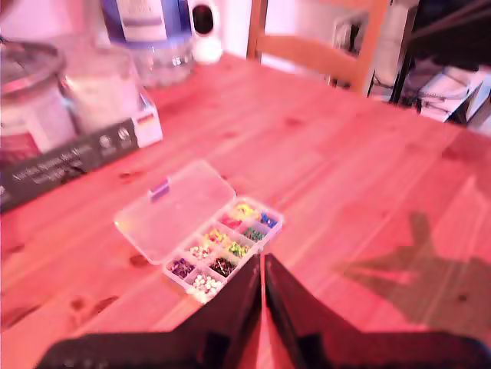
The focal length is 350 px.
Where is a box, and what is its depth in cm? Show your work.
Position in the image: (176, 218)
Edges: (156, 265), (232, 189)
Size in the image = sqrt((232 - 156)**2 + (265 - 189)**2) = 107 px
Physical size ~ 12.2 cm
Distance = focal length * physical size / size in the image = 350 * 12.2 / 107 = 39.9 cm
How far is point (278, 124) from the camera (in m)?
0.553
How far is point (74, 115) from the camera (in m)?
0.442
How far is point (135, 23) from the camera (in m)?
0.579
